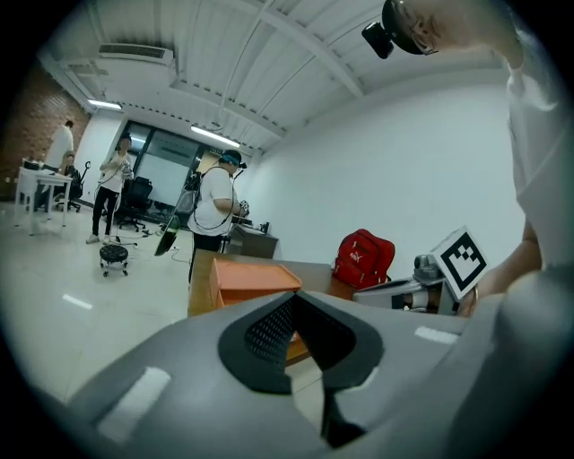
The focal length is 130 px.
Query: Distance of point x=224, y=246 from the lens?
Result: The camera is 2.417 m from point x=224, y=246.
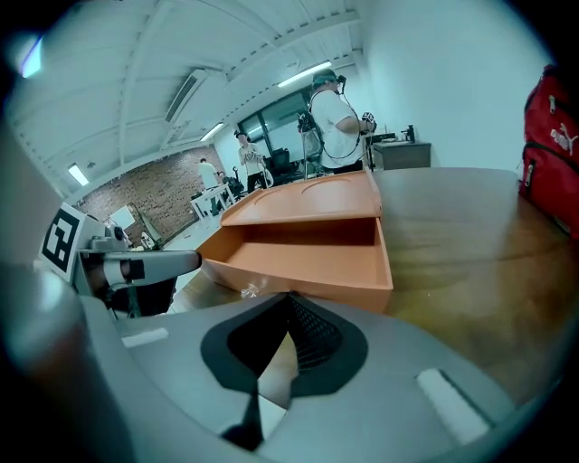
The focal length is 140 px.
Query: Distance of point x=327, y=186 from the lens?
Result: The camera is 0.215 m from point x=327, y=186.
